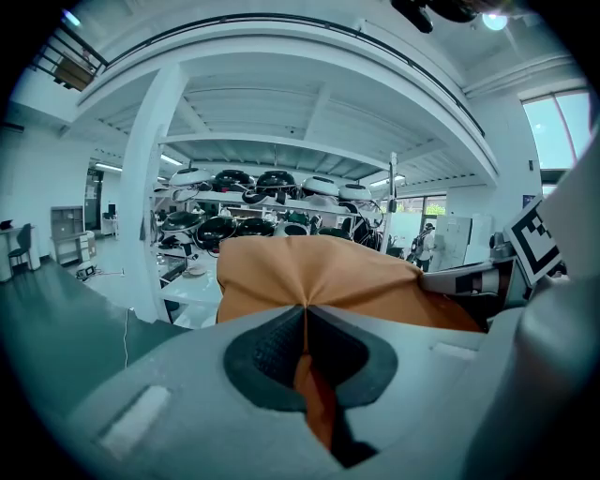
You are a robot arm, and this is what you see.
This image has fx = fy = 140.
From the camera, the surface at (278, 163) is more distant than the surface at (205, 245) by 43.0 centimeters.
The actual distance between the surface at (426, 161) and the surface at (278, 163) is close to 308.0 centimeters.
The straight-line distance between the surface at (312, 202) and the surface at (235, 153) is 85.2 centimeters.
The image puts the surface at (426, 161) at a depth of 220.1 centimeters.
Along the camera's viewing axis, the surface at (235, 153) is 107.8 centimeters out.
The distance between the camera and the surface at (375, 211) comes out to 105.2 centimeters.
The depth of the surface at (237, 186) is 85.2 centimeters.
